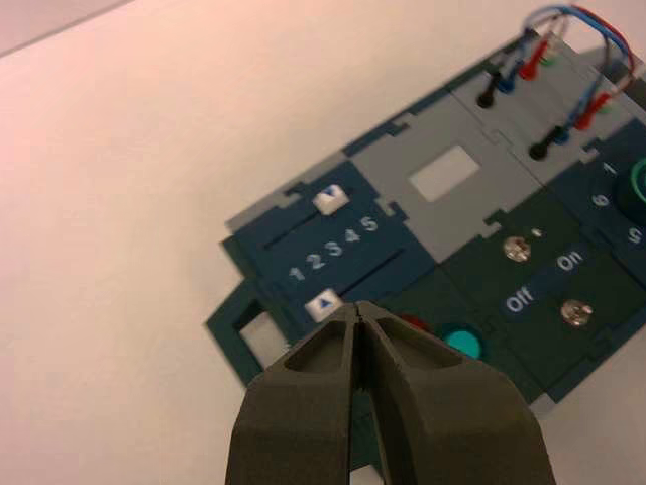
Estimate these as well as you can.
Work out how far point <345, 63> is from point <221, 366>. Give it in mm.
309mm.

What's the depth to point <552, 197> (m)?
0.303m.

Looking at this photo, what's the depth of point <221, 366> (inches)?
12.9in.

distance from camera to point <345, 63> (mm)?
436mm.

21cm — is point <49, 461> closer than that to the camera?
No.

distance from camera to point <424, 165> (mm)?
314mm.

